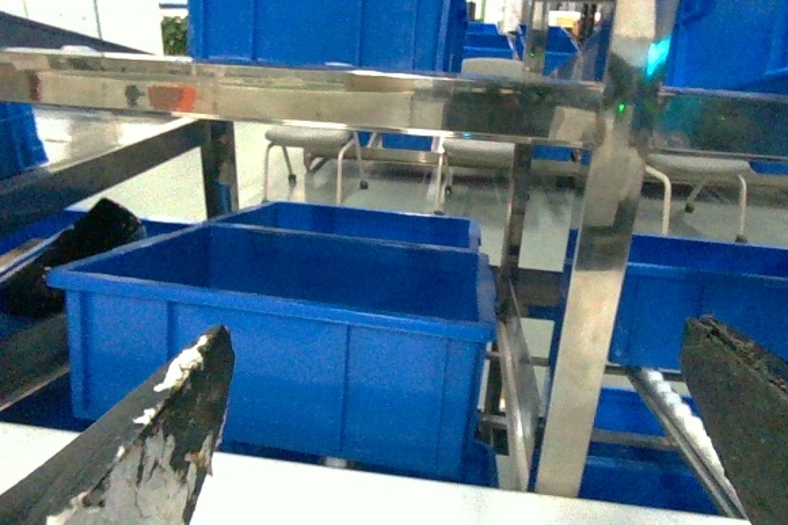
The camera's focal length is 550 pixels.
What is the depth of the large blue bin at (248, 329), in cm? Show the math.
Real size: about 44.2 cm
Endpoints: (67, 299), (481, 368)
Size in pixels = sqrt((481 - 67)^2 + (368 - 299)^2) = 420 px
Distance from the camera = focal length * real size / size in pixels = 550 * 44.2 / 420 = 57.9 cm
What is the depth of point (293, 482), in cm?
47.4
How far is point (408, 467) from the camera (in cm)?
56.4
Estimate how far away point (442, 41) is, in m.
0.68
